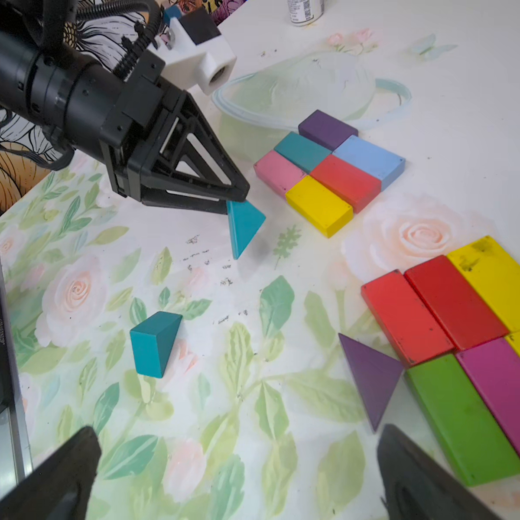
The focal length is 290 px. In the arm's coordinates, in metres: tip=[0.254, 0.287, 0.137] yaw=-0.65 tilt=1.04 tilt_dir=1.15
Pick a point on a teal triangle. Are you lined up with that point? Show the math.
Teal triangle: at (244, 225)
Where the gripper would land if lowered vertically: (306, 449)
Offset right in the picture ≈ -0.027 m
Offset up in the picture ≈ 0.151 m
Picture right, in the arm's axes = (cos(yaw), sin(yaw)) = (cos(-0.65), sin(-0.65)) = (0.796, -0.605)
Picture up, in the arm's axes = (-sin(yaw), cos(yaw)) = (0.605, 0.796)
Move = offset right * picture right + offset up * picture up = -0.027 * (0.796, -0.605) + 0.151 * (0.605, 0.796) = (0.070, 0.137) m
Goal = tip + move = (0.254, 0.287) + (0.070, 0.137) = (0.324, 0.424) m
Distance to move = sqrt(0.070^2 + 0.137^2) = 0.154 m
Lined up (within 0.02 m)? 0.154 >= 0.02, so no
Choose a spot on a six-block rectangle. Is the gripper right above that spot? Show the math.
Six-block rectangle: at (327, 172)
Where the gripper would land if lowered vertically: (306, 449)
Offset right in the picture ≈ 0.047 m
Offset up in the picture ≈ 0.213 m
Picture right, in the arm's axes = (cos(yaw), sin(yaw)) = (cos(-0.65), sin(-0.65)) = (0.796, -0.605)
Picture up, in the arm's axes = (-sin(yaw), cos(yaw)) = (0.605, 0.796)
Move = offset right * picture right + offset up * picture up = 0.047 * (0.796, -0.605) + 0.213 * (0.605, 0.796) = (0.166, 0.141) m
Goal = tip + move = (0.254, 0.287) + (0.166, 0.141) = (0.420, 0.428) m
Distance to move = sqrt(0.166^2 + 0.141^2) = 0.218 m
Lined up (within 0.02 m)? 0.218 >= 0.02, so no
